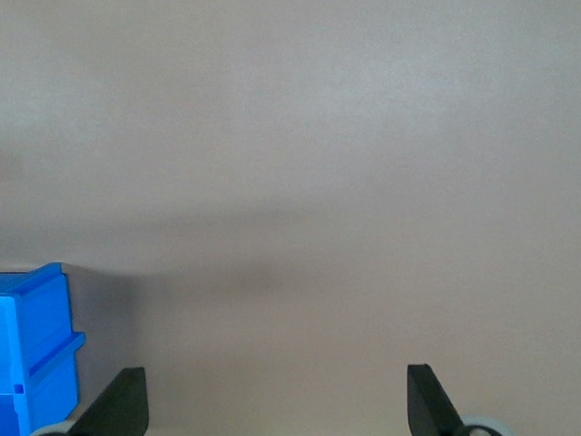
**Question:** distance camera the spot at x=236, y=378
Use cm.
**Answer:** 72.4cm

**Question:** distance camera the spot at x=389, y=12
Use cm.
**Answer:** 60.4cm

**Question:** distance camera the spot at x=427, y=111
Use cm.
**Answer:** 62.4cm

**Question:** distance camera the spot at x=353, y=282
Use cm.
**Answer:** 67.9cm

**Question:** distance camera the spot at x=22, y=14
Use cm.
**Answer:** 64.6cm

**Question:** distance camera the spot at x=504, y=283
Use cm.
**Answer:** 66.0cm

